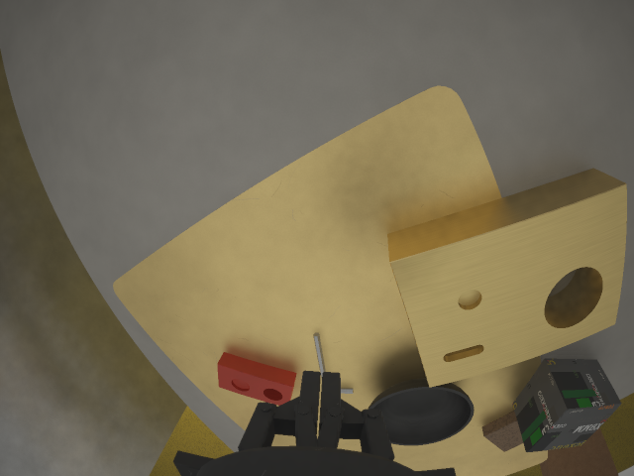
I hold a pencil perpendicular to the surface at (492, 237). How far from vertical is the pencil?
about 1°

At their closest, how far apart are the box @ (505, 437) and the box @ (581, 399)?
about 1.1 centimetres

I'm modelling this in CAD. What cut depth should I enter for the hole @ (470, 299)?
about 0.4 centimetres

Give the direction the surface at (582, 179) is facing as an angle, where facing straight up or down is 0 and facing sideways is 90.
about 90°

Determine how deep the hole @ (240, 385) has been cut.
about 0.3 centimetres

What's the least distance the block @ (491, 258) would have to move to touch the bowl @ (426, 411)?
about 1.1 centimetres

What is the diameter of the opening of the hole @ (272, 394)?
about 1.8 centimetres

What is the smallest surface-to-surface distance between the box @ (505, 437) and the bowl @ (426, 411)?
about 5.5 centimetres

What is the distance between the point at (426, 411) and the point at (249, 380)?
about 16.8 centimetres

